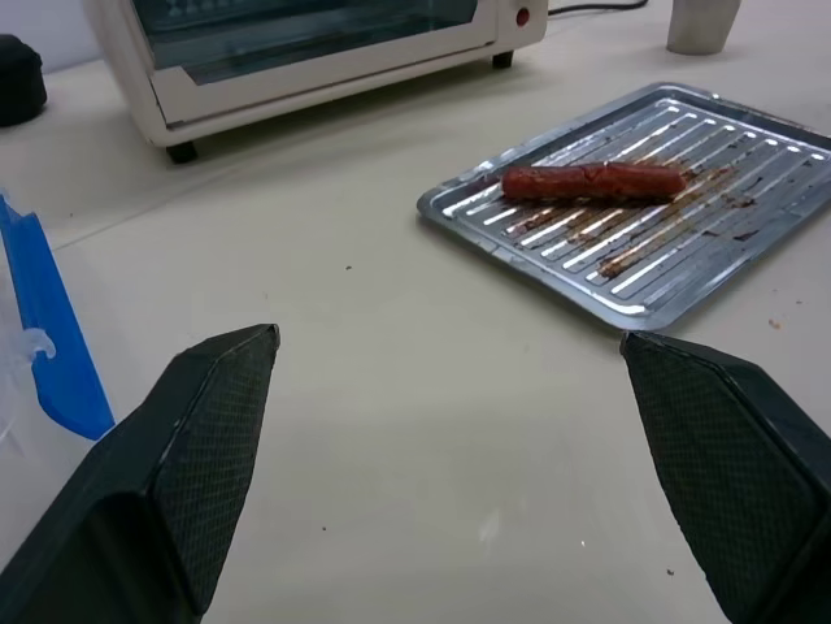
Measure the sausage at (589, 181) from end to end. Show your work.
Actual span ≈ 9.2 cm
Endpoints: (501, 181), (684, 181)
Span in the image = 684 − 501 = 183 px
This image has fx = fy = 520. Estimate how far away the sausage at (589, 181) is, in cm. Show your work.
Distance = focal length × actual span ÷ span in the image = 520 × 9.2 ÷ 183 = 26.1 cm
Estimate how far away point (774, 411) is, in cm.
6.5
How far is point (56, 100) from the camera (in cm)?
50.1
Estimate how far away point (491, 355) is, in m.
0.194
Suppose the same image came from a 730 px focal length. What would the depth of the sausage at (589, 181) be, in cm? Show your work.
Distance = focal length × actual span ÷ span in the image = 730 × 9.2 ÷ 183 = 36.7 cm
